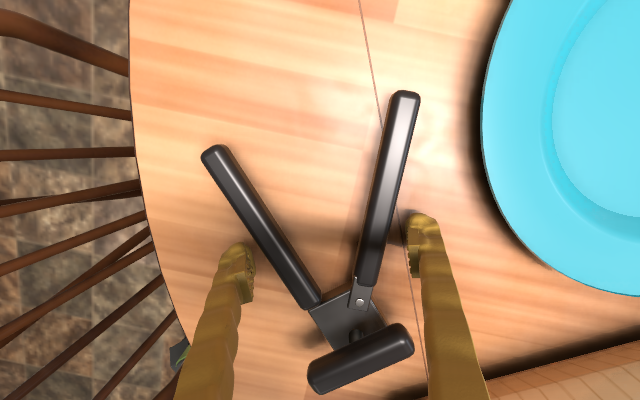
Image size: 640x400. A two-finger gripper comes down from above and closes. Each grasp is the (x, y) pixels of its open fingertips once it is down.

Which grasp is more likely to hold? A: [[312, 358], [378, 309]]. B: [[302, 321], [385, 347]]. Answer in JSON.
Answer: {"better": "B", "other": "finger_hits_object"}

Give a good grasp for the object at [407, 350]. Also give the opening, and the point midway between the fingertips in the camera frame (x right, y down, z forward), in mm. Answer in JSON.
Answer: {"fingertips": [[304, 360], [417, 310]], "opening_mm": 87, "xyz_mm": [27, 93, 181]}

